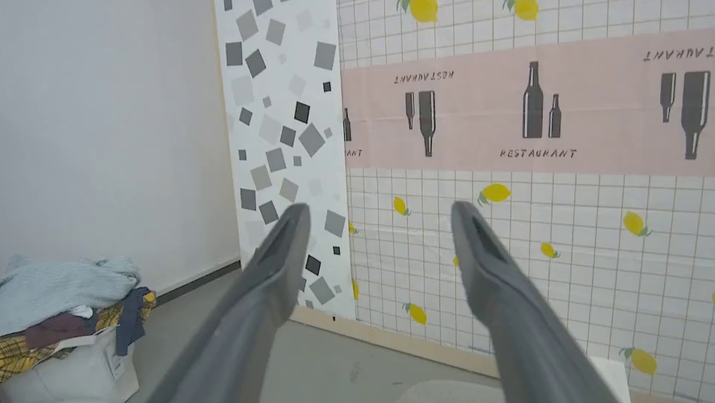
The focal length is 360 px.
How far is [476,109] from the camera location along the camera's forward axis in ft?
2.98

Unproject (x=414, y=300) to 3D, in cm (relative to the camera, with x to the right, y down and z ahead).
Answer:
(17.5, 30.3, 112.6)

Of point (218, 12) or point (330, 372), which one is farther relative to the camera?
point (218, 12)

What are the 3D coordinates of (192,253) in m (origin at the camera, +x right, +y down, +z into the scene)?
(-0.769, 0.239, 1.706)

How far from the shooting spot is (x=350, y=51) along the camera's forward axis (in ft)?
3.42

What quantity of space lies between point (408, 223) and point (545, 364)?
1.02m

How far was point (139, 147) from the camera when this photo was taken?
1440 millimetres

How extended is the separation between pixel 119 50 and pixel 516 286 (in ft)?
5.48

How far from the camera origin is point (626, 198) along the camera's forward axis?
792 mm

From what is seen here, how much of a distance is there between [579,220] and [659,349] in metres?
0.36

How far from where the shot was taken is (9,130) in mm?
1104

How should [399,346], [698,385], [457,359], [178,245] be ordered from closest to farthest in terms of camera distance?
[698,385], [457,359], [399,346], [178,245]

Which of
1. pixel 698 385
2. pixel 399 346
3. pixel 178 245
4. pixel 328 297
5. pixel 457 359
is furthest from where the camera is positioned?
pixel 178 245

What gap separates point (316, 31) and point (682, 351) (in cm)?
126.1

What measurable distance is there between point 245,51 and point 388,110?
57.0 centimetres

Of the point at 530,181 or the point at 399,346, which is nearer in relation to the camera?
the point at 530,181

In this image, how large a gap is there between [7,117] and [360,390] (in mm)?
1360

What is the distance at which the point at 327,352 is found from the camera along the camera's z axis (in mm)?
1231

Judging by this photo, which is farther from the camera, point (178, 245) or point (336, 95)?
point (178, 245)

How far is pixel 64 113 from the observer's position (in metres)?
1.22

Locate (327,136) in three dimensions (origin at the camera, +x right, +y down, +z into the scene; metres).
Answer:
(-0.095, -0.208, 1.142)

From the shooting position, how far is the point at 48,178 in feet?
3.95

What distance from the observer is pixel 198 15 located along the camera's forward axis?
1581 mm
